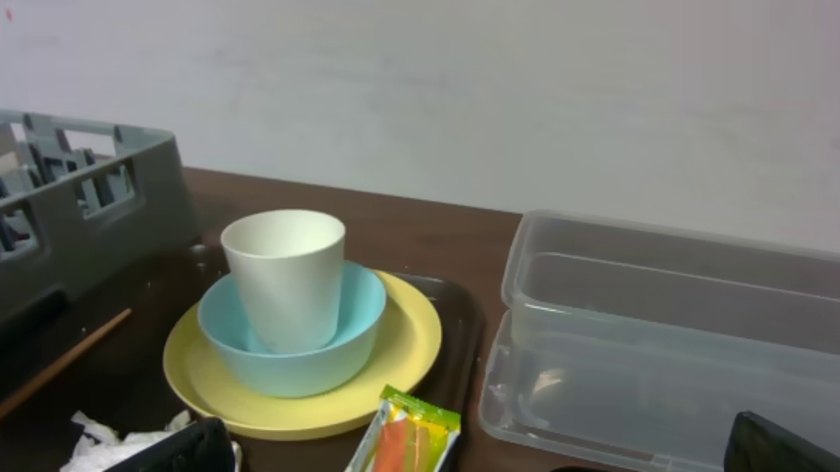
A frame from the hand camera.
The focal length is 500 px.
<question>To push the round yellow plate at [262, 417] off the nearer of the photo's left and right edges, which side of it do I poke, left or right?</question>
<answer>right</answer>
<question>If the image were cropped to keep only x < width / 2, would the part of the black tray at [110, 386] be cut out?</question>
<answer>no</answer>
